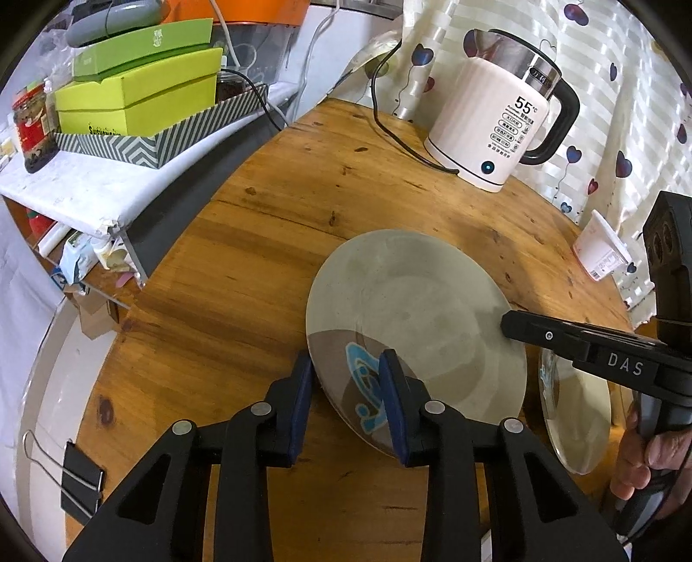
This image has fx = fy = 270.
### From this vantage point, how far off is the surface at (148, 182)?
182 mm.

### From this vantage point, how far off is the surface at (295, 161)?
237 mm.

### From this vantage point, how far off is the surface at (515, 416)?
122 mm.

### From this vantage point, how far off is the surface at (309, 456)?
109 mm.

### From this vantage point, how far off is the surface at (383, 347)?
138 mm.

### From this vantage point, how far off is the surface at (494, 385)?
139 mm.

### In the actual world, the surface at (383, 347) is how far from the surface at (309, 456)?
69 mm.

### Tell me how far into the scene the surface at (230, 408) sits, measured from the camera.
112 mm.

